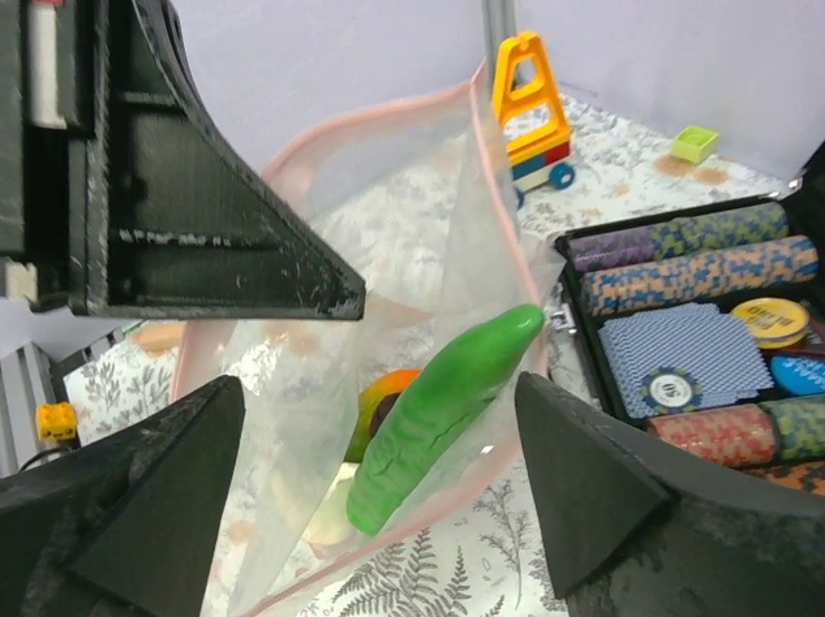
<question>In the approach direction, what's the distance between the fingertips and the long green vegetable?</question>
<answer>Close to 1.2 centimetres.</answer>
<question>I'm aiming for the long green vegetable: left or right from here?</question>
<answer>Right.</answer>
